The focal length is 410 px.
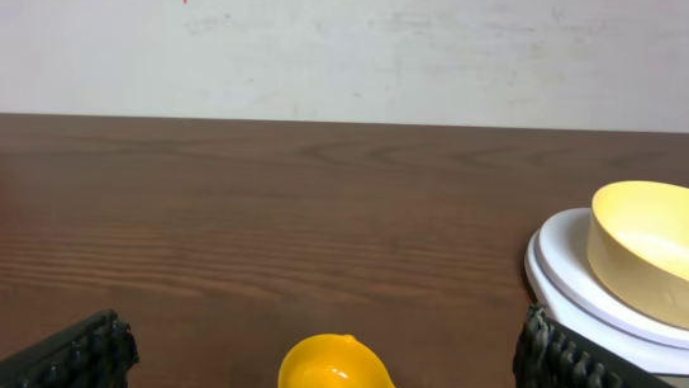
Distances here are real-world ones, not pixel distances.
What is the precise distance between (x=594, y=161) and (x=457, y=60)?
0.725ft

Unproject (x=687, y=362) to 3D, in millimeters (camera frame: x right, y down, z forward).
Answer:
(212, 104, 262)

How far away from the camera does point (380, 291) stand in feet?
1.082

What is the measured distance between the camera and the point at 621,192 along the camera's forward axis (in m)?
0.314

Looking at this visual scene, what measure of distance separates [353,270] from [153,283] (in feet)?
0.534

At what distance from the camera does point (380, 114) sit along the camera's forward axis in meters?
0.604

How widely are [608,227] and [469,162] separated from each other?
224 millimetres

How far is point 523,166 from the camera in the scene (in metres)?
0.519

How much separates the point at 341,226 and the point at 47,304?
24.8 cm

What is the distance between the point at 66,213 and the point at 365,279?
301 millimetres

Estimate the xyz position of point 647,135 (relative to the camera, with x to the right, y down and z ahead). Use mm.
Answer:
(448, -87, 622)

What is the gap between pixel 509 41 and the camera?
0.554 m

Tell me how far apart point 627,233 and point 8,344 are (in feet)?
1.477

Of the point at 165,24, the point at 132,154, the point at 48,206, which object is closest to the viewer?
the point at 48,206

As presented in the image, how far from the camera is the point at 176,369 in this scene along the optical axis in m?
0.260

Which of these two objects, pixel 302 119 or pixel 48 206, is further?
pixel 302 119

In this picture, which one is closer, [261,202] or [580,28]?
[261,202]

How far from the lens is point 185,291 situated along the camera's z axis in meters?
0.317

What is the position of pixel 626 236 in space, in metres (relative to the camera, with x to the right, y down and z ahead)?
(0.212, 0.032, 0.317)

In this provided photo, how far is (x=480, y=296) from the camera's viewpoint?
0.331 m

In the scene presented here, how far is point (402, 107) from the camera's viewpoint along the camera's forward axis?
23.54 inches

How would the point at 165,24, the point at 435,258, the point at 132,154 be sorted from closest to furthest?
the point at 435,258 < the point at 132,154 < the point at 165,24

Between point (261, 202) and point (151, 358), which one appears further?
point (261, 202)
